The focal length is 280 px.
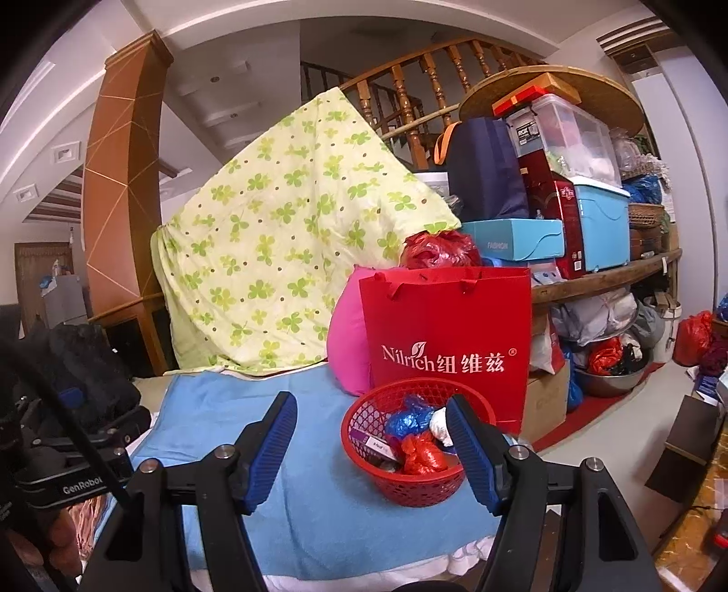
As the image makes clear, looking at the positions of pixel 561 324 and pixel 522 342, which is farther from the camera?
pixel 561 324

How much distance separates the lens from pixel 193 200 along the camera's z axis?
3.813 feet

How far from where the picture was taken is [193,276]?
1176mm

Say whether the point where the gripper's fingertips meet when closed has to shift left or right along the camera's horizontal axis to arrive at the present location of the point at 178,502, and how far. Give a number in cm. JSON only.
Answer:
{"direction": "left", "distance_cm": 7.2}

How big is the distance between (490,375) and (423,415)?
140mm

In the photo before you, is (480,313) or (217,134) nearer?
(480,313)

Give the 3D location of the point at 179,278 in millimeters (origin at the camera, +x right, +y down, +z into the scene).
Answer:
(-939, -211, 1139)

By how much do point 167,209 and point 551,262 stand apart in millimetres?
5269

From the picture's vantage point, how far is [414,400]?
491mm

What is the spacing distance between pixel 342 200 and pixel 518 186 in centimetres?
64.1

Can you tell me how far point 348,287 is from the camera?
37.43 inches

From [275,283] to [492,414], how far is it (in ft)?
3.73

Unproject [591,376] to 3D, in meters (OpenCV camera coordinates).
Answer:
(1.004, 0.251, 0.945)

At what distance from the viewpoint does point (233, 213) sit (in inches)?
47.28

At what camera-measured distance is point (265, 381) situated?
984 millimetres

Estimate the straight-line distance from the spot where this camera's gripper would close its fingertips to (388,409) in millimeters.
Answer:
407

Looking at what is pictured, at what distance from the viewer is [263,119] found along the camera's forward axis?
9.377ft

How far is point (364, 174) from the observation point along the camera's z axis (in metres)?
1.00

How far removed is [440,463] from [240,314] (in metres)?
1.16

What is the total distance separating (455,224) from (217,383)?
0.98 metres

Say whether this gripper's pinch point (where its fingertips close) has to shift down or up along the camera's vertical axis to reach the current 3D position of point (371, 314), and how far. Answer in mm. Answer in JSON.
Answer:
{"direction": "up", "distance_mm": 49}

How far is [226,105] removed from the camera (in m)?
2.26

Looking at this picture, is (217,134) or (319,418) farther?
(217,134)

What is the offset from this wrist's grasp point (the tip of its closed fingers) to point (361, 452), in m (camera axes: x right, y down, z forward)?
(-0.013, 0.178, 0.289)

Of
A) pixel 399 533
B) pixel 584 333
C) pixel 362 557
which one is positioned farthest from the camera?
pixel 584 333

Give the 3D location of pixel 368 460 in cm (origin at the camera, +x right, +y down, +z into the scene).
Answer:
(-0.1, 22.8, 41.8)

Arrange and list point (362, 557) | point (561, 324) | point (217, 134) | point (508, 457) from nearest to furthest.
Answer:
point (508, 457), point (362, 557), point (561, 324), point (217, 134)
